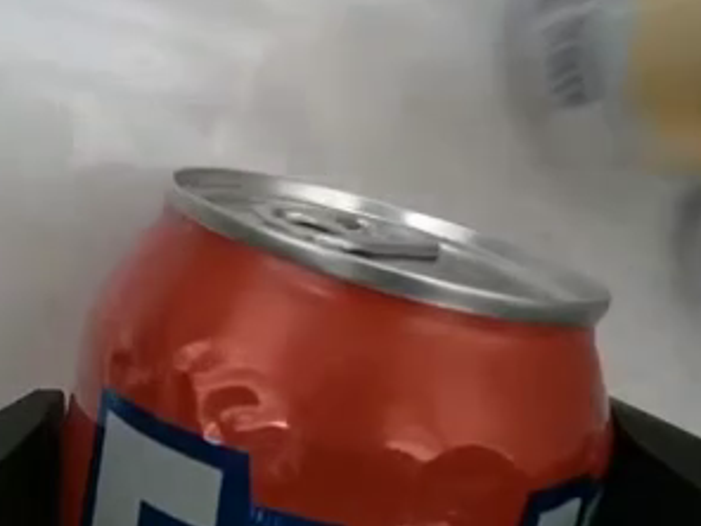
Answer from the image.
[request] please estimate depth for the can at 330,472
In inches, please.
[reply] 2.7 in.
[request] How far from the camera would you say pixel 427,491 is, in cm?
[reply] 7.0 cm.
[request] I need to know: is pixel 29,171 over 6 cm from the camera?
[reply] Yes.
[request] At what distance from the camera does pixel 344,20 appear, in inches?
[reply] 5.6 in.
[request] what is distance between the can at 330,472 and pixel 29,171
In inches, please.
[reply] 3.1 in.
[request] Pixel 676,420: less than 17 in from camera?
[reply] Yes.
